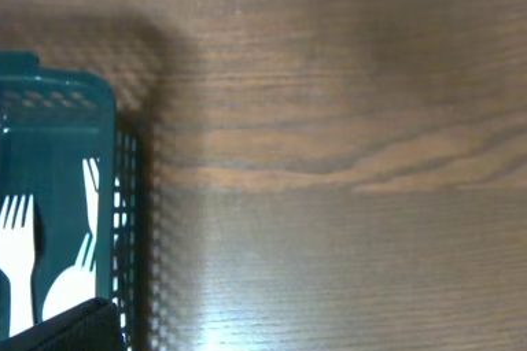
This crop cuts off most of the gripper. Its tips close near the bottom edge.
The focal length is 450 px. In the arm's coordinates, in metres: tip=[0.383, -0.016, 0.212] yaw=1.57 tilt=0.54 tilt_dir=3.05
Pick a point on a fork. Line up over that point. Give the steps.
Fork: at (14, 233)
Where the gripper would land: (309, 260)
Gap right in the image ≈ -0.199 m
Gap up in the image ≈ 0.017 m
Image right, in the arm's axes = (cos(yaw), sin(yaw)) = (cos(1.57), sin(1.57)) = (0.001, 1.000)
Image up, in the arm's axes = (-sin(yaw), cos(yaw)) = (-1.000, 0.001)
Move = gap right · image right + gap up · image up = -0.199 · (0.001, 1.000) + 0.017 · (-1.000, 0.001) = (-0.017, -0.199) m
Target = tip + move = (0.383, -0.016) + (-0.017, -0.199) = (0.366, -0.215) m
Distance to move = √((-0.017)² + (-0.199)²) = 0.200 m
Already lined up (within 0.02 m)? 0.200 ≥ 0.02, so no
